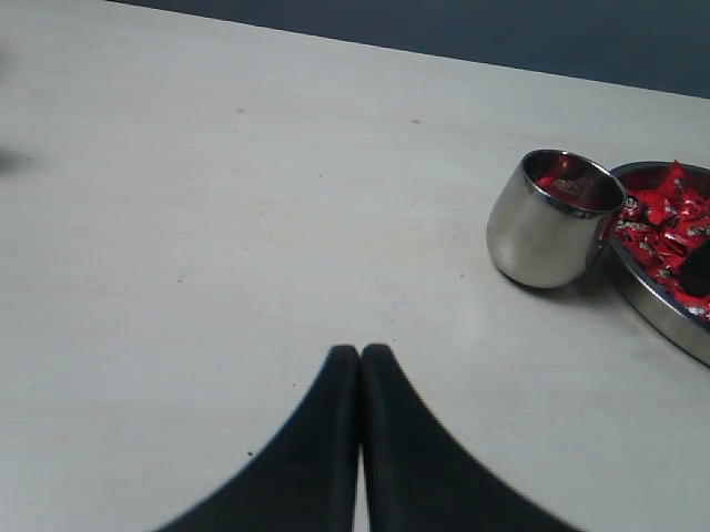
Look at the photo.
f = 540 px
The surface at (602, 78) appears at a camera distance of 89.7 centimetres.
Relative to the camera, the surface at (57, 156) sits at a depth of 41.1 centimetres.
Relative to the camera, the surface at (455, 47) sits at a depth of 85.9 centimetres.
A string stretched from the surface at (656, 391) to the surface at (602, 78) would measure 69.0 centimetres.
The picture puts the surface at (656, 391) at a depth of 35.0 centimetres.
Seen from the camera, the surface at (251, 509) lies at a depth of 6.2 centimetres.
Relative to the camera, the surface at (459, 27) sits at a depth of 83.6 centimetres.
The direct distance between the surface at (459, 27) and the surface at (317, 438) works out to 85.2 centimetres.
